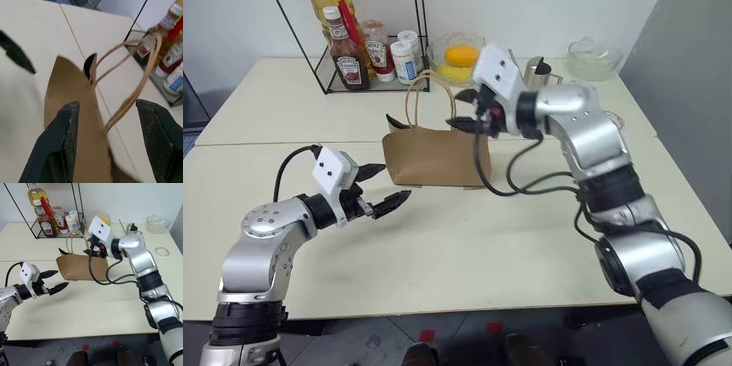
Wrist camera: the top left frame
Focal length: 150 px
Query: Q: distance between the spot at pixel <154, 131> and the spot at pixel <115, 145> in mm? Digits only.
Result: 238
Query: Estimate how far from the lens the spot at pixel <115, 145> is. In mm, please. Digits only.
Result: 296
Query: does the spot at pixel <154, 131> sit further than 100 mm away from the lens
Result: No.
Query: Taking 900 mm as the threshold, is the spot at pixel <182, 9> beyond it from the camera?
Result: No.
Query: Camera distance of the spot at pixel <163, 92> in mm? Digits only.
Result: 474
Query: Can you tell me which is farther away, the spot at pixel <23, 121> or the spot at pixel <61, 118>?
Result: spot at pixel <23, 121>
Query: How far is the spot at pixel <169, 123> from where the picture was taken in mm? Digits only.
Result: 68
